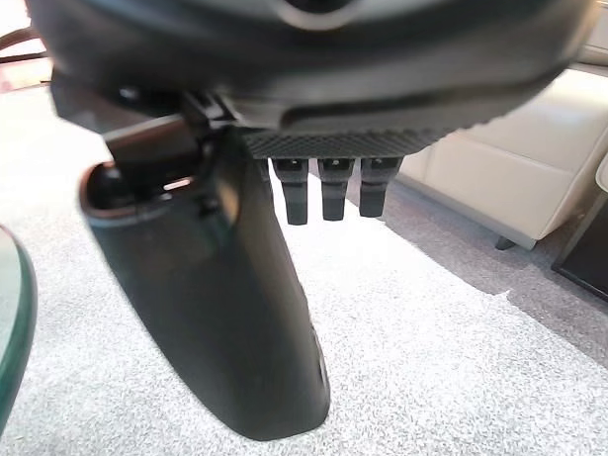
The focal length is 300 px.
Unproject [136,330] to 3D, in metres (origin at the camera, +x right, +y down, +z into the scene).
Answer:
(-0.320, 0.198, 0.578)

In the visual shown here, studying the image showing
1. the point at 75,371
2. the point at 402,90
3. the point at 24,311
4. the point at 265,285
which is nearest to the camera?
the point at 402,90

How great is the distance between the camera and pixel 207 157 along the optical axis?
0.209 feet

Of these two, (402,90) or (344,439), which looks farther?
(344,439)

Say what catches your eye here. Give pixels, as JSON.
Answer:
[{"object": "cream sofa", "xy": [507, 161]}]

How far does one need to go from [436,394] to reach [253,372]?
18.02 inches

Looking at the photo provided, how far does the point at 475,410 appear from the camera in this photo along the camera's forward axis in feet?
1.360

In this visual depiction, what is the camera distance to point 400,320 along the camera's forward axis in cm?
54.5

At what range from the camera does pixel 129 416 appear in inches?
17.68

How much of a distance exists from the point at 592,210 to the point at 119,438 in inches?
34.15

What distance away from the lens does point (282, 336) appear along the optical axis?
0.289 ft

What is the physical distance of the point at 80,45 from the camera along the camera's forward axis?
0.164 feet

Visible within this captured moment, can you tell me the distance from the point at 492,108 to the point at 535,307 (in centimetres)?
66.2

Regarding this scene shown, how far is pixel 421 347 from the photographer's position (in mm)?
499

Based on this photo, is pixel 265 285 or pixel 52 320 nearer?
pixel 265 285

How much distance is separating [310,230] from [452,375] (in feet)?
1.500

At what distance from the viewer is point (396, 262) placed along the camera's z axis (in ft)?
2.226

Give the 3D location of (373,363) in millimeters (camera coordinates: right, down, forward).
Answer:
(114, 222, 481)
